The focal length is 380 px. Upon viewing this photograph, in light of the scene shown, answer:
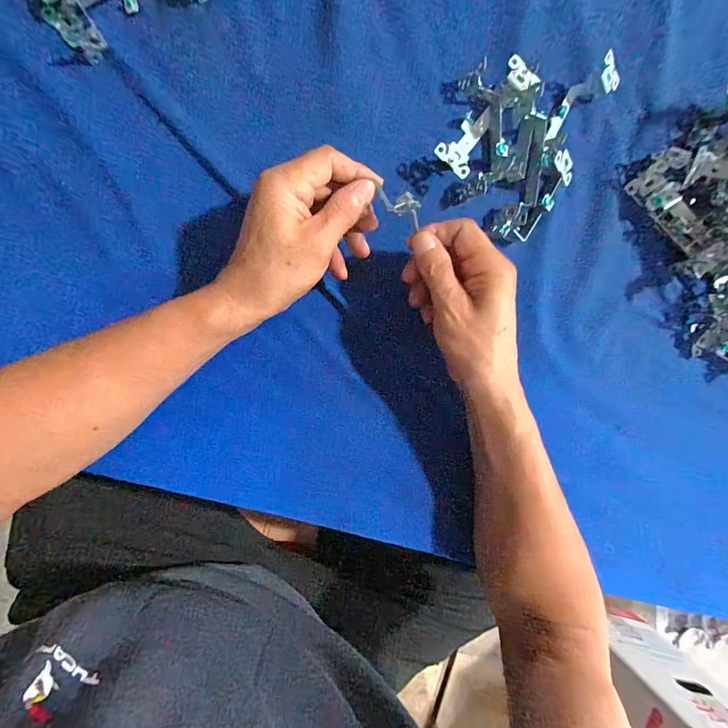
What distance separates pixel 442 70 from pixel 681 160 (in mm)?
226

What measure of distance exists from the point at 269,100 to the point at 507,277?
245 millimetres

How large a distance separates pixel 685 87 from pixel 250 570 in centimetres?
64.2

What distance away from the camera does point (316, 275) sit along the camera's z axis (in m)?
0.268

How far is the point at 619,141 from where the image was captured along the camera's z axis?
0.356 m

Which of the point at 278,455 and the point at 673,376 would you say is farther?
the point at 673,376

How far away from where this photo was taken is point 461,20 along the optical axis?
32.2 centimetres

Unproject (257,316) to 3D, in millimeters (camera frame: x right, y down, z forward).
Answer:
(-76, -34, 274)

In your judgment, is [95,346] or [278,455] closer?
[95,346]

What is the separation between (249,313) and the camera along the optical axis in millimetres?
268

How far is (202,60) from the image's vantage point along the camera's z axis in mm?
305

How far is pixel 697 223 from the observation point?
350 mm

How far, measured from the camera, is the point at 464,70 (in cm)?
32.8

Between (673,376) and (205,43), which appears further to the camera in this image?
(673,376)

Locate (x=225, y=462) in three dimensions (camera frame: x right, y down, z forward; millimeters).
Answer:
(-132, 94, 366)

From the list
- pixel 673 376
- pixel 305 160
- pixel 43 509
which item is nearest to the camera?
pixel 305 160

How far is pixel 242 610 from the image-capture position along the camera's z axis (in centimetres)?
30.3

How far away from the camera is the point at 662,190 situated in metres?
0.348

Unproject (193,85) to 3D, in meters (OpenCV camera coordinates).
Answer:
(-0.136, -0.222, 0.306)

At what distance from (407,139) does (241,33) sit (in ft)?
0.508

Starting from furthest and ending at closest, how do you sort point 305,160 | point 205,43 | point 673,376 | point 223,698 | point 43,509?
point 673,376, point 43,509, point 205,43, point 305,160, point 223,698

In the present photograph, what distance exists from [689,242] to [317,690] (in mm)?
471

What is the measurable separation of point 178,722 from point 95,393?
0.191 meters
